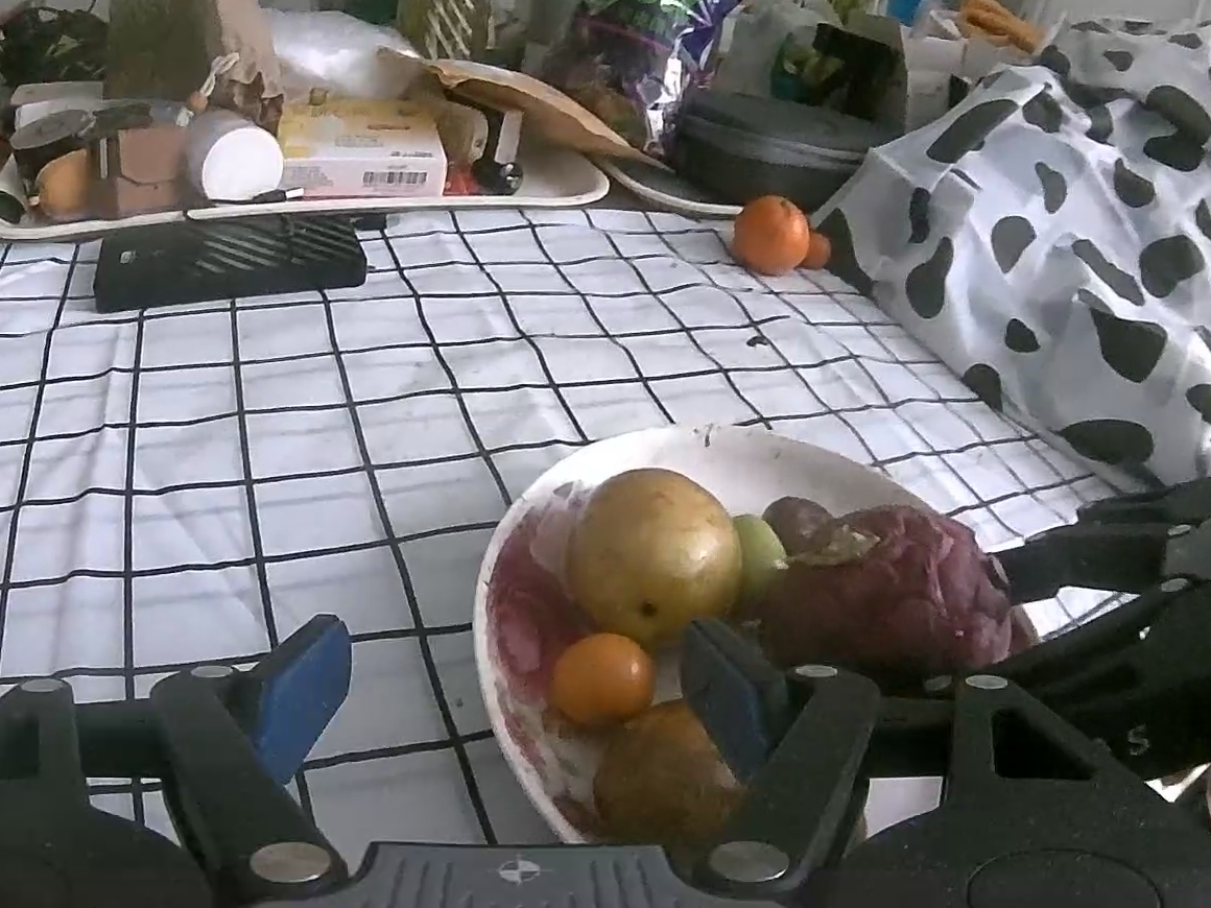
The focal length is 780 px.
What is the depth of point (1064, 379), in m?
0.397
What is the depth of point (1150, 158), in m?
0.491
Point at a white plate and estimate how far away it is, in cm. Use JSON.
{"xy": [745, 468], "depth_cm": 29.4}
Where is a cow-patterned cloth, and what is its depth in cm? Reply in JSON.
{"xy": [1099, 237], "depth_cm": 47.3}
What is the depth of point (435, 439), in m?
0.316
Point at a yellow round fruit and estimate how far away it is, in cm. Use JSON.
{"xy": [654, 543], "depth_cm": 21.0}
